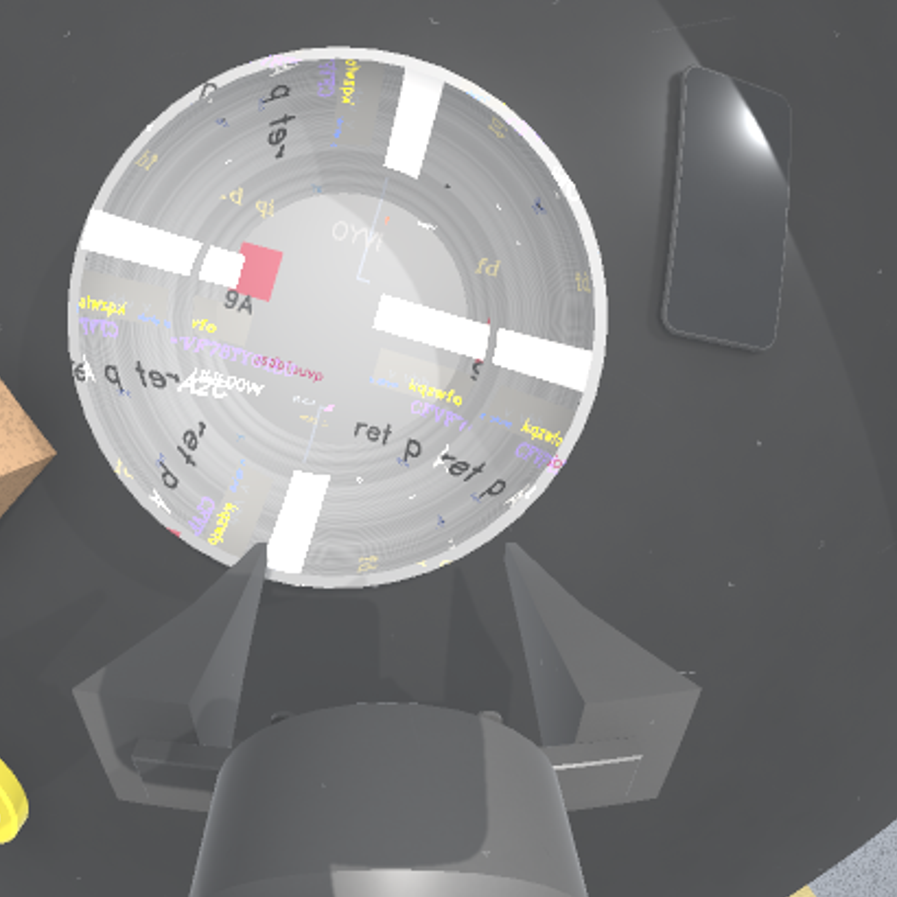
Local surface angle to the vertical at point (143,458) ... 21 deg
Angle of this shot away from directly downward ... 12 deg
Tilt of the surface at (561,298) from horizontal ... 61 deg
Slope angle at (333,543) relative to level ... 62 deg
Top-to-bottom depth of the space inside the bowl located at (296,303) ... 2.4 inches
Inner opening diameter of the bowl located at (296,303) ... 7.8 inches
